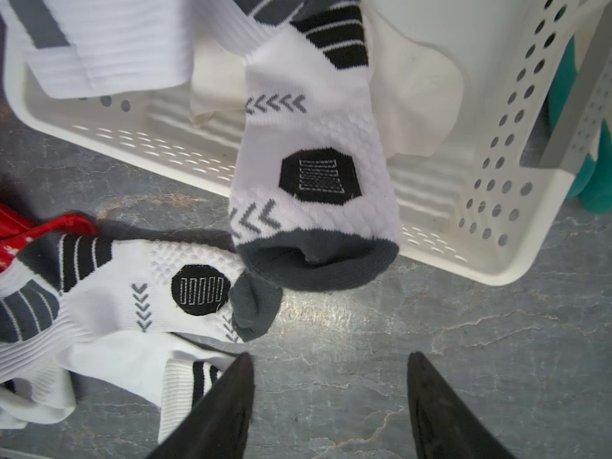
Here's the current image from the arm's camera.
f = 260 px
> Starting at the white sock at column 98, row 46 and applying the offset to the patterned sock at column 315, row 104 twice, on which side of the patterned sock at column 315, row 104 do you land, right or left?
right
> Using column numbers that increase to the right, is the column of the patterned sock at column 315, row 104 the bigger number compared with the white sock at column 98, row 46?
yes
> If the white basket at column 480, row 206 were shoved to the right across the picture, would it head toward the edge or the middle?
the edge
